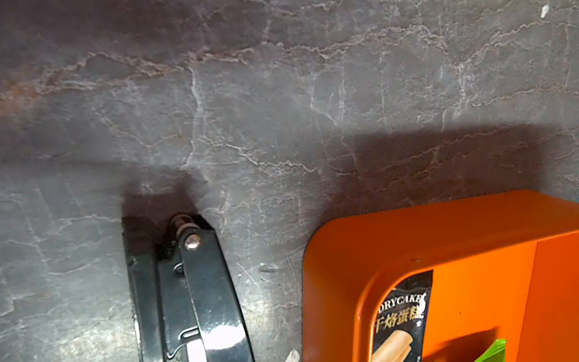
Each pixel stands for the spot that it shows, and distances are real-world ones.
A straight line from point <305, 306> to point <191, 356> would be 64 millimetres long.
Point <447, 233> appears at a camera distance of 176 millimetres.
The z-distance from the camera to point <305, 306> is 196 millimetres.
The straight-line distance between point <187, 304> and point <567, 9> is 271 millimetres.
The estimated depth of point <223, 273> from the camera is 152 millimetres.
The z-distance from the camera to point <191, 356> is 155 millimetres.
